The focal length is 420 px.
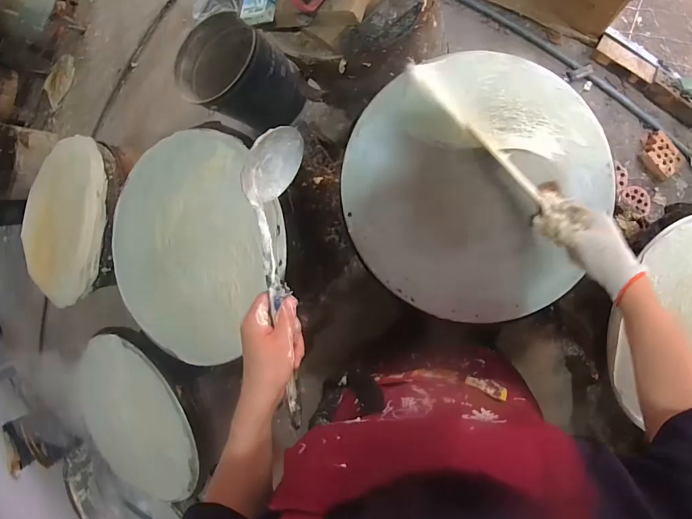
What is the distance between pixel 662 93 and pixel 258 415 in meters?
1.487

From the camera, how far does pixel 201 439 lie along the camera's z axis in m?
0.702

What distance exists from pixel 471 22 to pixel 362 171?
98.9 cm

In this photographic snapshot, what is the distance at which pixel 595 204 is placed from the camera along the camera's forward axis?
1.634ft

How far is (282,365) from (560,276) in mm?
377

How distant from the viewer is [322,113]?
137.2 centimetres

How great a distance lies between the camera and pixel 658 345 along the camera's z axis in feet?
1.085

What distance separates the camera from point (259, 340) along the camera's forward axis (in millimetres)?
409

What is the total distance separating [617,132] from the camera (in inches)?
42.92

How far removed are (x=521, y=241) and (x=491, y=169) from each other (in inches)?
4.07

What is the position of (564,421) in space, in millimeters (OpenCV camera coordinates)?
(720, 566, 1195)

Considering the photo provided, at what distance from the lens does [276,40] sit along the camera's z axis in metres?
0.719

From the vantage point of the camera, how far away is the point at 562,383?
1.193m

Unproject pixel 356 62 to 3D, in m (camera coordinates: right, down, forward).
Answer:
(0.001, -0.340, 0.670)

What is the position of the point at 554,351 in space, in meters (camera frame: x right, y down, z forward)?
(0.669, 0.305, 1.207)

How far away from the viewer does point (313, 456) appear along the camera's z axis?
0.308 m

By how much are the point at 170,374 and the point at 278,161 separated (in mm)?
484

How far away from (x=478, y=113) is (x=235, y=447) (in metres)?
0.515
